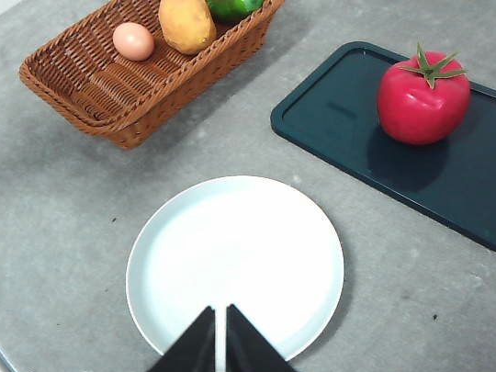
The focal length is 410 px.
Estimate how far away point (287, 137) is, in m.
0.434
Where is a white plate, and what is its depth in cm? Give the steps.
Location: (246, 242)
Edge pixels: (128, 299), (339, 247)
Apparent size = √((339 - 128)² + (299 - 247)²) = 217 px
Actual size ≈ 18.6 cm
Depth = focal length × actual size / apparent size = 410 × 18.6 / 217 = 35.1 cm
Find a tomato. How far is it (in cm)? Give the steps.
Location: (424, 91)
Edge pixels: (410, 144), (435, 52)
Apparent size = √((435 - 410)² + (144 - 52)²) = 95 px
Actual size ≈ 8.3 cm
Depth = focal length × actual size / apparent size = 410 × 8.3 / 95 = 35.8 cm
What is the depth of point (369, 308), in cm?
33.0
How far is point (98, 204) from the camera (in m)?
0.438
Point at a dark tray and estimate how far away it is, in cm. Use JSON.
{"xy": [451, 179], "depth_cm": 37.2}
